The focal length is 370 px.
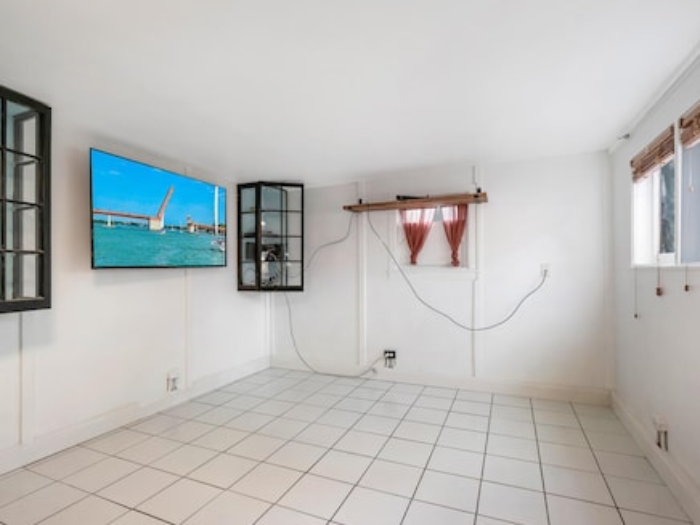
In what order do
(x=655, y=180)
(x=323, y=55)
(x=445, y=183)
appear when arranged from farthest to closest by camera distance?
(x=445, y=183) > (x=655, y=180) > (x=323, y=55)

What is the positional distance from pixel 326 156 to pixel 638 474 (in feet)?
10.7

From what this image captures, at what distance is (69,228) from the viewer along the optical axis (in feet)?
8.82

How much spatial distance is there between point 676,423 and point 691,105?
176 cm

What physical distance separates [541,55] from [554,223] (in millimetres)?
2157

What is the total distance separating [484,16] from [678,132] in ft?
4.89

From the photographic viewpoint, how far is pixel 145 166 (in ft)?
9.90

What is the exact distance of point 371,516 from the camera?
1975 mm

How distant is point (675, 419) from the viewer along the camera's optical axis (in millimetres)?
2161

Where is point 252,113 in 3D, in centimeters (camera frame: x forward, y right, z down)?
(249, -67, -103)

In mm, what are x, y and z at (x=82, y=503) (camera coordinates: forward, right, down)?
(2069, -1481, 1325)

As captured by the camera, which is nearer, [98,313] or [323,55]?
[323,55]

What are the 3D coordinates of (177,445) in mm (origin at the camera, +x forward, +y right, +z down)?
(2730, -1266, 1329)

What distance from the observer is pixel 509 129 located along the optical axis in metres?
2.87

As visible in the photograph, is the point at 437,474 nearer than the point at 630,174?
Yes

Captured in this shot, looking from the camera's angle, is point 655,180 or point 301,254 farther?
point 301,254

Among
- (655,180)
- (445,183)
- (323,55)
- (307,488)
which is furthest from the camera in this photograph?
(445,183)

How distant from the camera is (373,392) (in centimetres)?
390

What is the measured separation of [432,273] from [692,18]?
279 centimetres

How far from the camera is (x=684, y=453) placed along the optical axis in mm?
2044

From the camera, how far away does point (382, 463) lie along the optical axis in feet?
8.19

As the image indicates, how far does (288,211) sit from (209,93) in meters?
2.29

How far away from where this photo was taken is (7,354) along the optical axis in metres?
2.34
